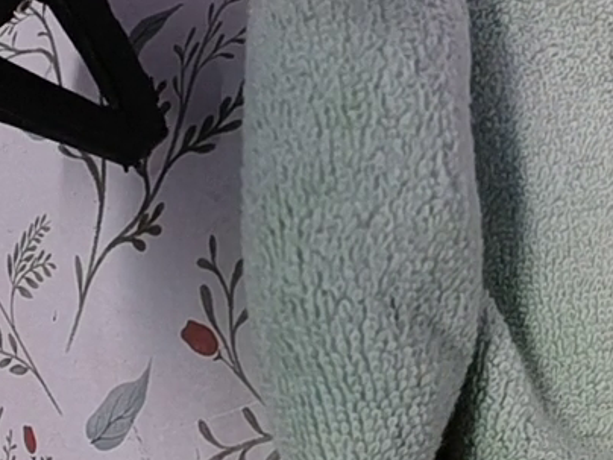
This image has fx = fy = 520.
Prompt: Say how far the roll at 355,228 is from point 410,55.
Response: 2.9 centimetres

Prompt: What's the depth to the roll at 355,228?
Response: 7.6 centimetres

Prompt: Camera-to-point 208,441 range?
Response: 11.9 centimetres

Prompt: How much distance lies between point 208,441 and point 182,266, point to point?
Response: 4.4 centimetres

Prompt: So how far is point 284,415 from point 421,270?
Response: 3.0 centimetres

Prompt: Estimate how far from the lens point 410,55 is.
Response: 7.8 centimetres

